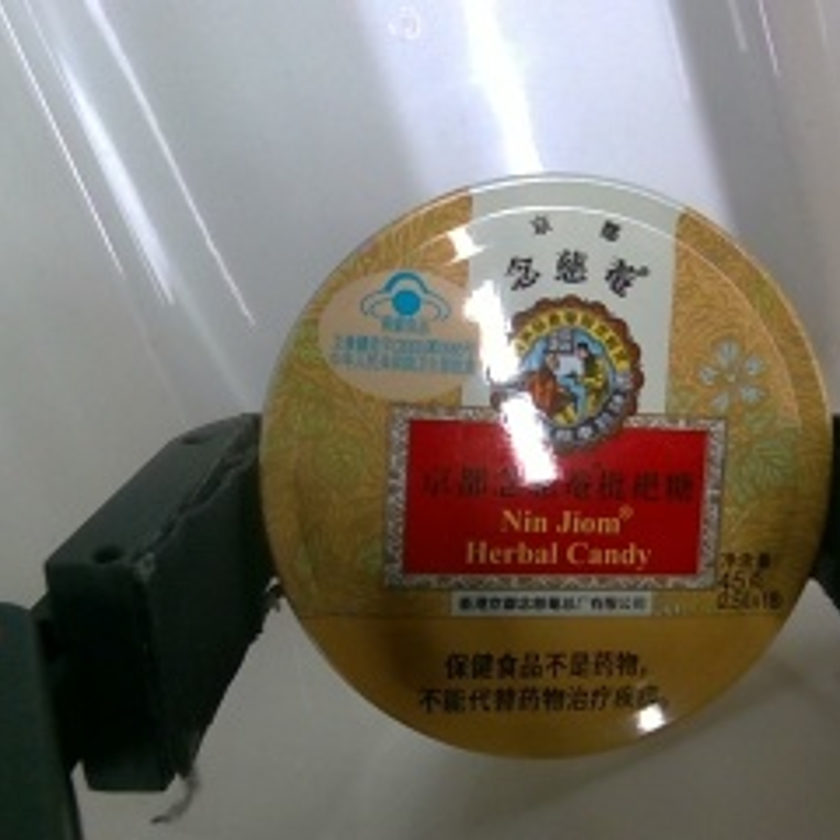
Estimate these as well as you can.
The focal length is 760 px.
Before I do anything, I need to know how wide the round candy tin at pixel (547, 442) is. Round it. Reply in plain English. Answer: My estimate is 2 inches.
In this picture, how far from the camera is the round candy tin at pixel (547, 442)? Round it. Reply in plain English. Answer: 3 inches or so.
